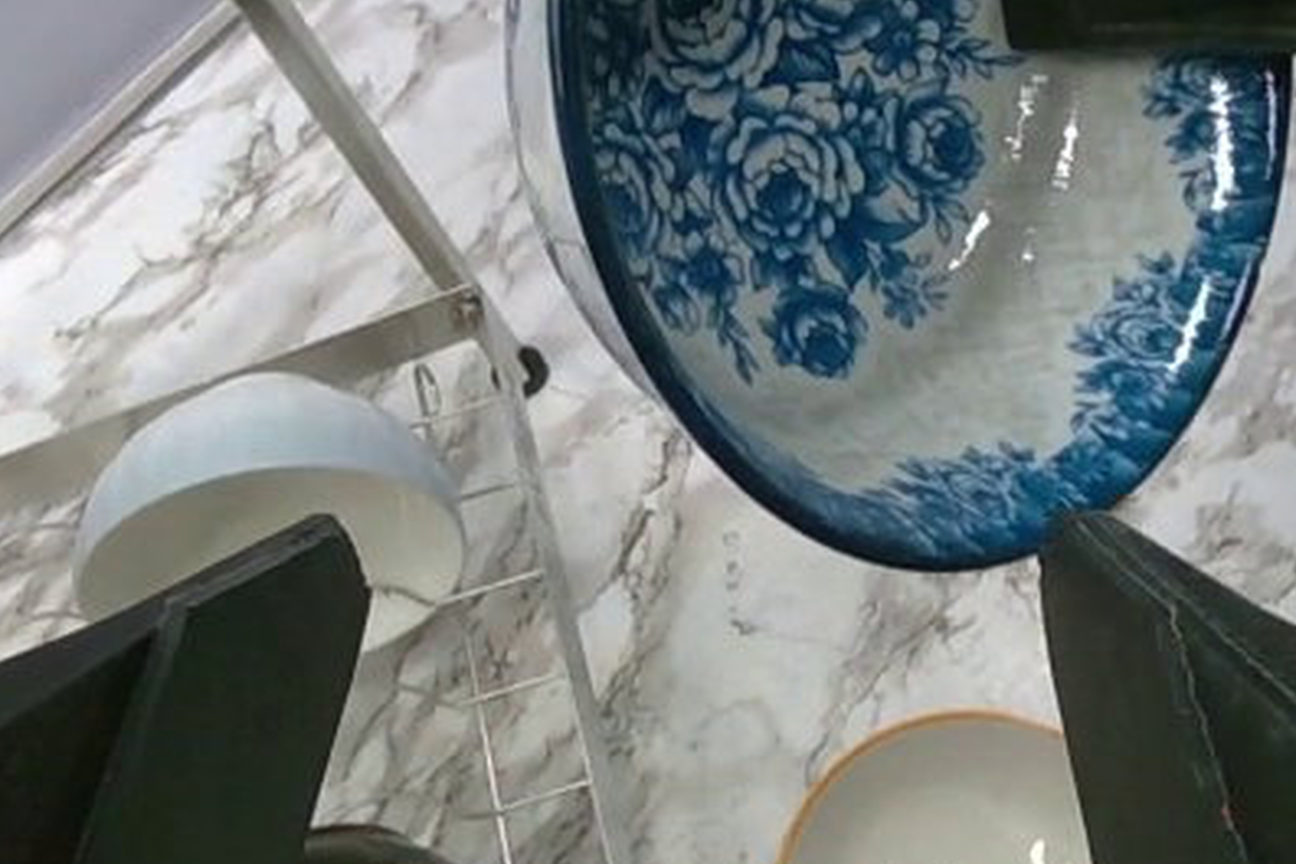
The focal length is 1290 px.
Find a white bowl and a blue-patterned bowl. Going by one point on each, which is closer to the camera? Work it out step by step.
White bowl: at (266, 453), depth ≈ 36.9 cm
Blue-patterned bowl: at (927, 273), depth ≈ 19.2 cm
Comparison: 19.2 < 36.9
Answer: blue-patterned bowl
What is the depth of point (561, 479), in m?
0.515
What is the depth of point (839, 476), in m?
0.161
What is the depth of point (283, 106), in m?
0.668
